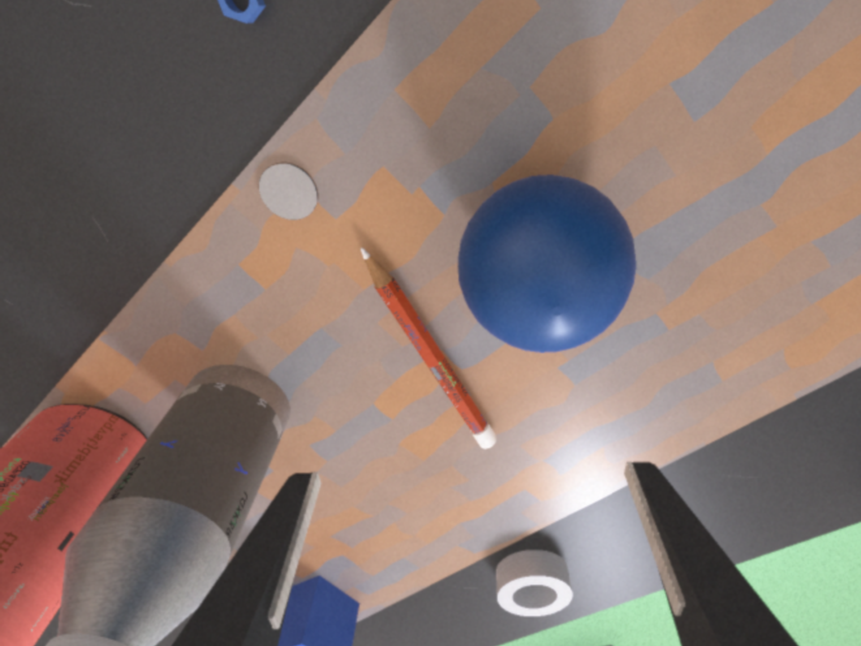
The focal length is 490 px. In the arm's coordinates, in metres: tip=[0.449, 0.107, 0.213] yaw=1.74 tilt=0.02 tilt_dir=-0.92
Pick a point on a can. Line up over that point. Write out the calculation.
Can: at (51, 509)
Spot straight below the gripper: (471, 276)
Gap right in the image ≈ -0.194 m
Gap up in the image ≈ -0.082 m
Image right, in the arm's axes = (cos(yaw), sin(yaw)) = (cos(1.74), sin(1.74)) = (-0.168, 0.986)
Image up, in the arm's axes = (-sin(yaw), cos(yaw)) = (-0.986, -0.168)
Move = gap right × image right + gap up × image up = -0.194 × (-0.168, 0.986) + (-0.082) × (-0.986, -0.168) = (0.113, -0.178) m
New position = tip + move = (0.449, 0.107) + (0.113, -0.178) = (0.562, -0.071) m
Distance to move = √(0.113² + (-0.178)²) = 0.211 m
Lined up to begin with (within 0.02 m)? 0.211 ≥ 0.02, so no
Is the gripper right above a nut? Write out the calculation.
Nut: at (228, 3)
Spot straight below the gripper: (471, 276)
Gap right in the image ≈ -0.081 m
Gap up in the image ≈ 0.109 m
Image right, in the arm's axes = (cos(yaw), sin(yaw)) = (cos(1.74), sin(1.74)) = (-0.168, 0.986)
Image up, in the arm's axes = (-sin(yaw), cos(yaw)) = (-0.986, -0.168)
Move = gap right × image right + gap up × image up = -0.081 × (-0.168, 0.986) + 0.109 × (-0.986, -0.168) = (-0.094, -0.098) m
New position = tip + move = (0.449, 0.107) + (-0.094, -0.098) = (0.355, 0.009) m
Distance to move = √((-0.094)² + (-0.098)²) = 0.136 m
Lined up (within 0.02 m)? 0.136 ≥ 0.02, so no
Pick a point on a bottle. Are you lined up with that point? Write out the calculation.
Bottle: at (167, 524)
Spot straight below the gripper: (471, 276)
Gap right in the image ≈ -0.114 m
Gap up in the image ≈ -0.052 m
Image right, in the arm's axes = (cos(yaw), sin(yaw)) = (cos(1.74), sin(1.74)) = (-0.168, 0.986)
Image up, in the arm's axes = (-sin(yaw), cos(yaw)) = (-0.986, -0.168)
Move = gap right × image right + gap up × image up = -0.114 × (-0.168, 0.986) + (-0.052) × (-0.986, -0.168) = (0.070, -0.104) m
New position = tip + move = (0.449, 0.107) + (0.070, -0.104) = (0.519, 0.003) m
Distance to move = √(0.070² + (-0.104)²) = 0.125 m
Lined up (within 0.02 m)? 0.125 ≥ 0.02, so no
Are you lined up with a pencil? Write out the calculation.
Pencil: at (429, 351)
Spot straight below the gripper: (471, 276)
Gap right in the image ≈ -0.021 m
Gap up in the image ≈ -0.035 m
Image right, in the arm's axes = (cos(yaw), sin(yaw)) = (cos(1.74), sin(1.74)) = (-0.168, 0.986)
Image up, in the arm's axes = (-sin(yaw), cos(yaw)) = (-0.986, -0.168)
Move = gap right × image right + gap up × image up = -0.021 × (-0.168, 0.986) + (-0.035) × (-0.986, -0.168) = (0.038, -0.015) m
New position = tip + move = (0.449, 0.107) + (0.038, -0.015) = (0.487, 0.092) m
Distance to move = √(0.038² + (-0.015)²) = 0.041 m
Lined up (within 0.02 m)? 0.041 ≥ 0.02, so no
